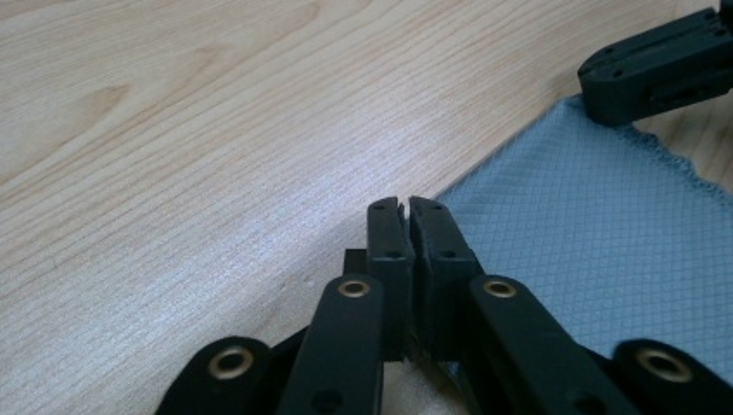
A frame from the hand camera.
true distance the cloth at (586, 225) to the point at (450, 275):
77 mm
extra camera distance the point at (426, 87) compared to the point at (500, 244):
40 mm
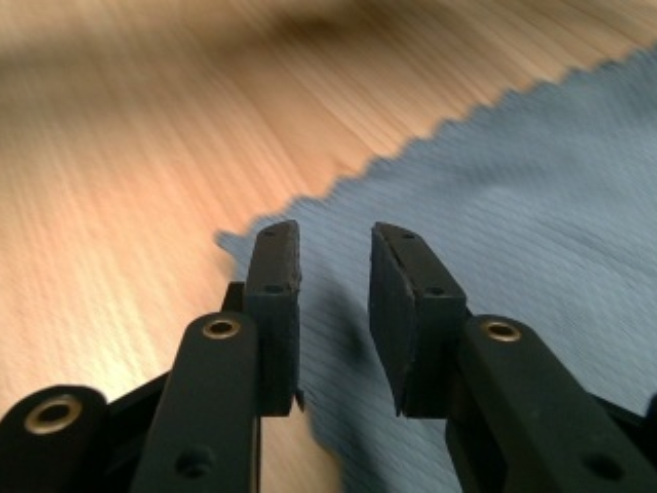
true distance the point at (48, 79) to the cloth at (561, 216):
187 mm
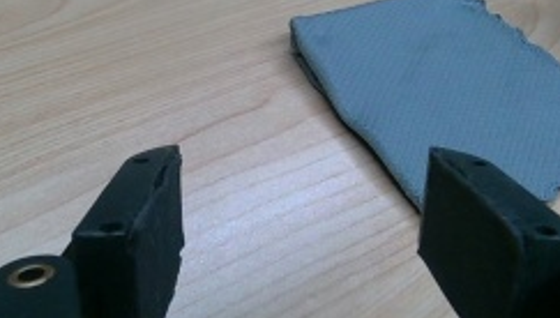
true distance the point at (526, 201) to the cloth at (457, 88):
156 mm
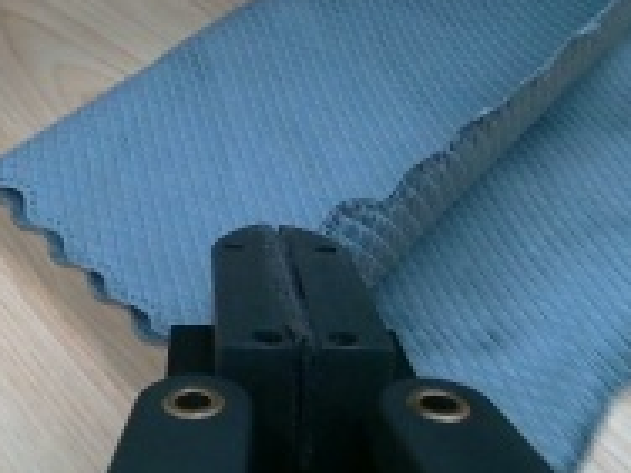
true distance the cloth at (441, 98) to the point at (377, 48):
25 mm
